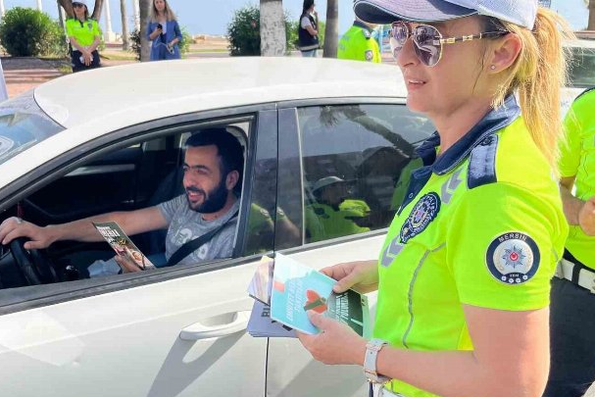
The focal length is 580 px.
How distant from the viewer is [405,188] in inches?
88.5

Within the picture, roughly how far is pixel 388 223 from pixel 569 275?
64 cm

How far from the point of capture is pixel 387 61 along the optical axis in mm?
21056

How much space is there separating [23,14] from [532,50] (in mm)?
25162

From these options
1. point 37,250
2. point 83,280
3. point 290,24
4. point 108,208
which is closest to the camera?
point 83,280

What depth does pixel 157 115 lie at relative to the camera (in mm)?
1802

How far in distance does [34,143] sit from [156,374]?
2.53 feet

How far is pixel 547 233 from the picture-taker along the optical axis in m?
1.00

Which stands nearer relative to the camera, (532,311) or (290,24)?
(532,311)

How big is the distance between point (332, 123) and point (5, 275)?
1327 mm

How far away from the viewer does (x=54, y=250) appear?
8.08 feet

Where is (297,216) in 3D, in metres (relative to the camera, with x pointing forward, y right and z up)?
(1.96, 0.00, -0.06)

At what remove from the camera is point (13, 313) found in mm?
1607

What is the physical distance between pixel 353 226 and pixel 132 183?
1406 mm

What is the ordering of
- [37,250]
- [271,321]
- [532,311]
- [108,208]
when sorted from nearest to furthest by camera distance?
[532,311]
[271,321]
[37,250]
[108,208]

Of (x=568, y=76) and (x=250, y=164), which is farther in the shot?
(x=250, y=164)

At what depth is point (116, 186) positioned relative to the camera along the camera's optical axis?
3.04 m

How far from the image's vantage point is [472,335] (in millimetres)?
1009

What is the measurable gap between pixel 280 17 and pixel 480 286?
7.20 metres

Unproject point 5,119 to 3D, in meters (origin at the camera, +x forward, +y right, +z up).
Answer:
(2.06, -1.04, 0.28)

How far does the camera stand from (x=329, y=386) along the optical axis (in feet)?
6.56

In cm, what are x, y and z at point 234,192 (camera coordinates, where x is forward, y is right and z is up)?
(222, -24, 2)

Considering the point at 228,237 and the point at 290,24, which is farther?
the point at 290,24
